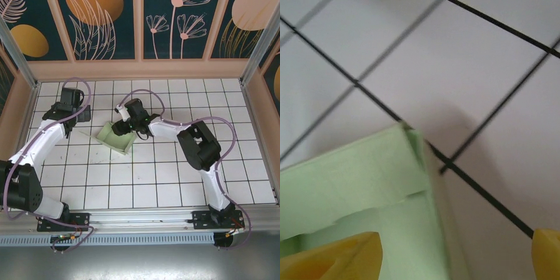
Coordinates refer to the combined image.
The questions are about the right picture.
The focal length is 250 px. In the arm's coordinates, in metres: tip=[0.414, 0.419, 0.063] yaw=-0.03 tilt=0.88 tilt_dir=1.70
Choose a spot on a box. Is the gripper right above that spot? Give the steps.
Box: pixel (369, 181)
Going straight down, the gripper lands at: (471, 247)
Error right in the picture ≈ -0.050 m
Error up in the picture ≈ 0.033 m
Picture right, in the arm's axes = (cos(yaw), sin(yaw)) = (cos(-0.03), sin(-0.03)) = (1.000, -0.030)
Picture up, in the arm's axes = (-sin(yaw), cos(yaw)) = (0.030, 1.000)
Move = error right · picture right + error up · picture up = -0.050 · (1.000, -0.030) + 0.033 · (0.030, 1.000) = (-0.049, 0.035) m
Target = tip + move = (0.414, 0.419) + (-0.049, 0.035) = (0.365, 0.454) m
Length of the move = √((-0.049)² + 0.035²) = 0.060 m
Lined up (within 0.02 m)? 0.060 ≥ 0.02, so no
